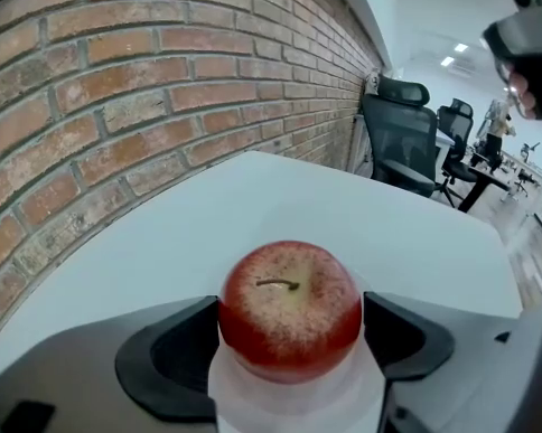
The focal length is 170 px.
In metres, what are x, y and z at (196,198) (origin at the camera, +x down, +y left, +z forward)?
(-0.030, 0.127, 0.281)

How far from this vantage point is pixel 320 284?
0.259 ft

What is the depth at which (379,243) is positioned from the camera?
0.172 metres

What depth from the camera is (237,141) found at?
412 mm

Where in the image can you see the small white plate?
(296,429)

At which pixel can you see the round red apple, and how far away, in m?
[291,311], 0.072 m

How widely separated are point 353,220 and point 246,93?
1.291 ft

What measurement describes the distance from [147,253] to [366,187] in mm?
351

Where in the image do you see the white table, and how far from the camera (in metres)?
(308, 198), 0.254 metres

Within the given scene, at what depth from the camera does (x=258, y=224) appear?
0.220m

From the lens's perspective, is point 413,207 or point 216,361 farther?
point 413,207

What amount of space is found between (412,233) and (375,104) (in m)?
0.825

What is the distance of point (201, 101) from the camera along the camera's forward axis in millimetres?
296

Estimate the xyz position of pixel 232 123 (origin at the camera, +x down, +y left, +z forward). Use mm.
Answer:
(-222, 97, 377)

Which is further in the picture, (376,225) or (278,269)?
(376,225)

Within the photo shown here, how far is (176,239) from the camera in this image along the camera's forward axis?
20.9cm

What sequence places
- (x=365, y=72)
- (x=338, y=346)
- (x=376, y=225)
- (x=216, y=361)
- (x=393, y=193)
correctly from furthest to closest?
(x=365, y=72), (x=393, y=193), (x=376, y=225), (x=216, y=361), (x=338, y=346)

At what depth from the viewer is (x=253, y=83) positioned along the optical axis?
370mm

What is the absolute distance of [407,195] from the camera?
238 millimetres

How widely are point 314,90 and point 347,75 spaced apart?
0.488 metres
